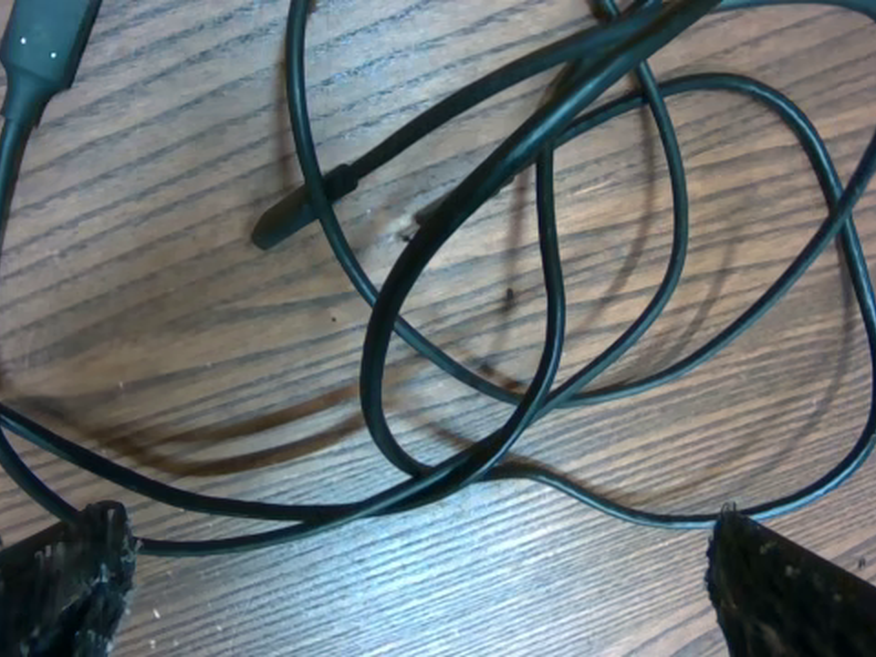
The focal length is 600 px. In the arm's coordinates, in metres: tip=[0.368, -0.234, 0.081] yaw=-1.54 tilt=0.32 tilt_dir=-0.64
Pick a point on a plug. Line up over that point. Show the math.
Plug: pixel (50, 26)
Going straight down, the gripper lands at: (370, 387)
Offset right in the image: about -0.073 m
Offset up in the image: about 0.091 m
Image right, in the arm's axes = (cos(yaw), sin(yaw)) = (cos(-1.54), sin(-1.54)) = (0.031, -1.000)
Image up, in the arm's axes = (-sin(yaw), cos(yaw)) = (1.000, 0.031)
Move = offset right * image right + offset up * image up = -0.073 * (0.031, -1.000) + 0.091 * (1.000, 0.031) = (0.089, 0.076) m
Target = tip + move = (0.368, -0.234) + (0.089, 0.076) = (0.457, -0.158) m
Distance to move = sqrt(0.089^2 + 0.076^2) = 0.117 m
Lined up to begin with (within 0.02 m)? 0.117 >= 0.02, so no
